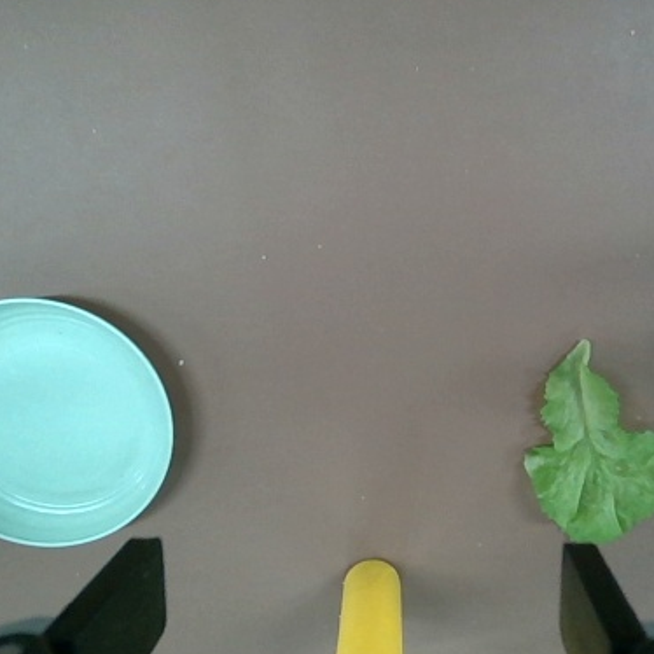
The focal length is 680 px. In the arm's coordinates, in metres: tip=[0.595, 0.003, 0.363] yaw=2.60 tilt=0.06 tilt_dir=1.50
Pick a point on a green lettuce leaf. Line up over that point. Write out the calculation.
Green lettuce leaf: pixel (600, 460)
Going straight down, the gripper lands at: (380, 308)
Error right in the image ≈ 0.175 m
Error up in the image ≈ -0.127 m
Image right, in the arm's axes = (cos(yaw), sin(yaw)) = (cos(2.60), sin(2.60)) = (-0.857, 0.516)
Image up, in the arm's axes = (-sin(yaw), cos(yaw)) = (-0.516, -0.857)
Move = error right × image right + error up × image up = 0.175 × (-0.857, 0.516) + (-0.127) × (-0.516, -0.857) = (-0.084, 0.199) m
New position = tip + move = (0.595, 0.003) + (-0.084, 0.199) = (0.511, 0.202) m
Length of the move = √((-0.084)² + 0.199²) = 0.216 m
Lined up to begin with (within 0.02 m)? 0.216 ≥ 0.02, so no
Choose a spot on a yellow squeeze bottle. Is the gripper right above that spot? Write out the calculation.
Yellow squeeze bottle: pixel (369, 644)
Going straight down, the gripper lands at: (380, 308)
Error right in the image ≈ -0.011 m
Error up in the image ≈ -0.218 m
Image right, in the arm's axes = (cos(yaw), sin(yaw)) = (cos(2.60), sin(2.60)) = (-0.857, 0.516)
Image up, in the arm's axes = (-sin(yaw), cos(yaw)) = (-0.516, -0.857)
Move = error right × image right + error up × image up = -0.011 × (-0.857, 0.516) + (-0.218) × (-0.516, -0.857) = (0.122, 0.181) m
New position = tip + move = (0.595, 0.003) + (0.122, 0.181) = (0.717, 0.184) m
Length of the move = √(0.122² + 0.181²) = 0.218 m
Lined up (within 0.02 m)? 0.218 ≥ 0.02, so no
